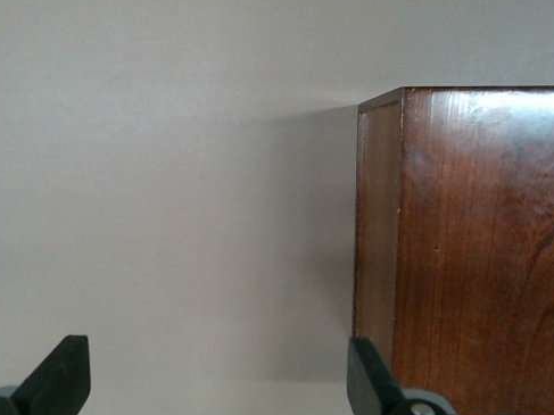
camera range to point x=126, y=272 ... 64.5 cm
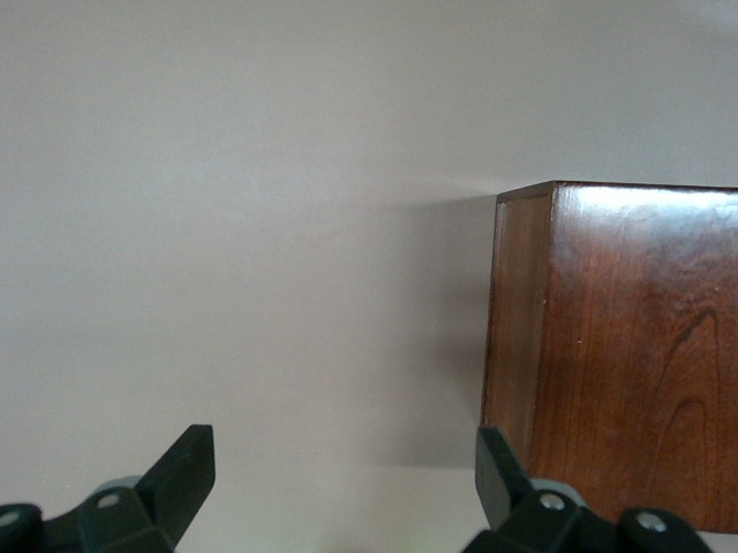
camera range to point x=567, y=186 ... 41.1 cm
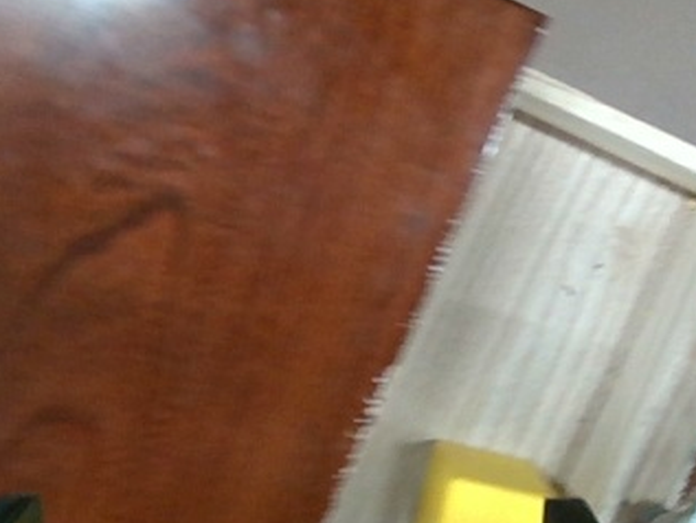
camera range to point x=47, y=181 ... 30.9 cm
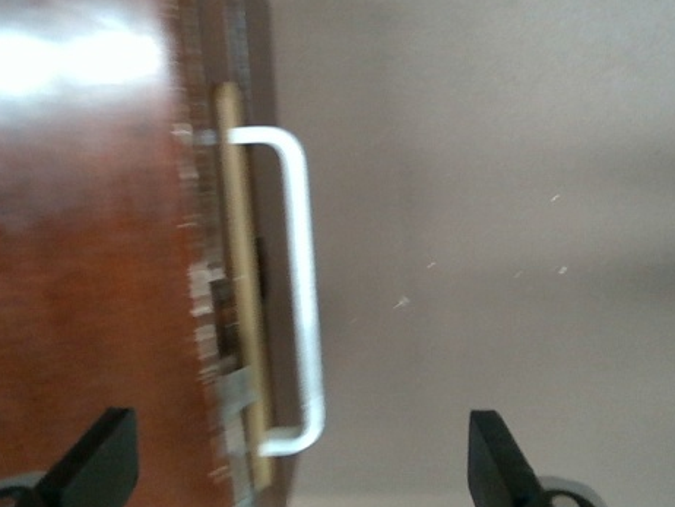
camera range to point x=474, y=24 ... 37.8 cm
